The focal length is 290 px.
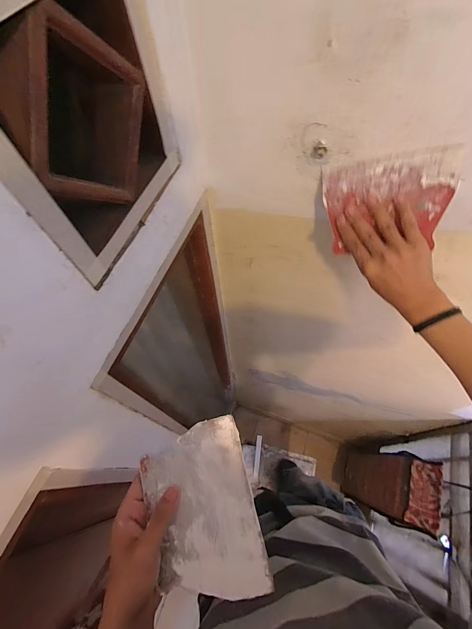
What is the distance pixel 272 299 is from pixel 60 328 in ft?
2.045

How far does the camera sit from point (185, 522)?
332mm

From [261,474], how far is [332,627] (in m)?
1.311

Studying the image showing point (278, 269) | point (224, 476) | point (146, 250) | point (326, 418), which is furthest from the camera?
point (326, 418)

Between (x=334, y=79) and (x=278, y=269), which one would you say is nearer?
(x=334, y=79)

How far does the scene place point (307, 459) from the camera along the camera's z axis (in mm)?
1523

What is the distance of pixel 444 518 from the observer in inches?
41.69

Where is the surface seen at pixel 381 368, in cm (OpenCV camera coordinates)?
(62.3, 23.3, 125.7)

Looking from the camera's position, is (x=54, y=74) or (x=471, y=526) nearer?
(x=54, y=74)

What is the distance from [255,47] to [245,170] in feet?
0.540

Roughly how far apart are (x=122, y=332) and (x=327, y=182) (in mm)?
388

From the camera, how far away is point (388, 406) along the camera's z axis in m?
1.321

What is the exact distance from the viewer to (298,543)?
1.406 feet

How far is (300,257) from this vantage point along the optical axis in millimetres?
640

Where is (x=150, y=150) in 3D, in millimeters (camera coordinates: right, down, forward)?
(-109, -209, 372)

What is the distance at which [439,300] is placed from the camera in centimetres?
39.5

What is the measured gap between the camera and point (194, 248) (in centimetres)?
66.3

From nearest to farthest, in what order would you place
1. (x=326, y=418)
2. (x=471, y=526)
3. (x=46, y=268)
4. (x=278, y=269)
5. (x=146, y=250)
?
(x=46, y=268) < (x=146, y=250) < (x=278, y=269) < (x=471, y=526) < (x=326, y=418)

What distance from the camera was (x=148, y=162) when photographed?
37.5 centimetres

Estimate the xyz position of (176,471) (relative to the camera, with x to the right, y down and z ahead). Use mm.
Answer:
(-72, 189, 352)

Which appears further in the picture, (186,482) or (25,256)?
(186,482)

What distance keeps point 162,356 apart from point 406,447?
1.322 m

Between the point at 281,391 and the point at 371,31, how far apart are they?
1.911 m
